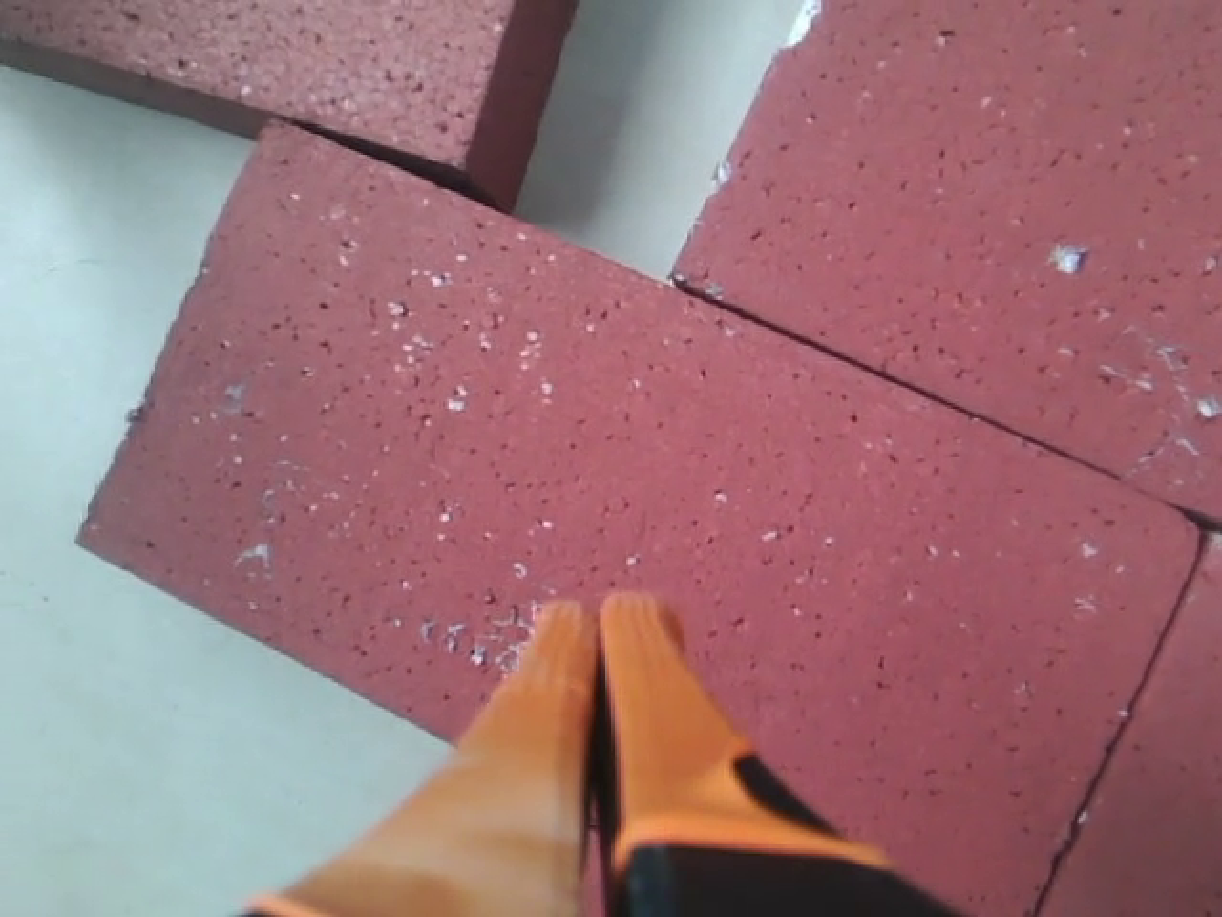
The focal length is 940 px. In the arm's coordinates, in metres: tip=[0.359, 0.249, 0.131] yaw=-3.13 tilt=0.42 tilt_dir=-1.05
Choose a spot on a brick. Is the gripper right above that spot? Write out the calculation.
Brick: at (426, 421)
Going straight down, the gripper lands at: (688, 559)
Gap right in the image: about -0.064 m
Gap up in the image: about 0.030 m
Image right, in the arm's axes = (cos(yaw), sin(yaw)) = (cos(-3.13), sin(-3.13)) = (-1.000, -0.012)
Image up, in the arm's axes = (-sin(yaw), cos(yaw)) = (0.012, -1.000)
Move = gap right * image right + gap up * image up = -0.064 * (-1.000, -0.012) + 0.030 * (0.012, -1.000) = (0.064, -0.029) m
Goal = tip + move = (0.359, 0.249) + (0.064, -0.029) = (0.423, 0.220) m
Length of the move = sqrt(0.064^2 + (-0.029)^2) = 0.070 m
Lined up (within 0.02 m)? 0.070 >= 0.02, so no
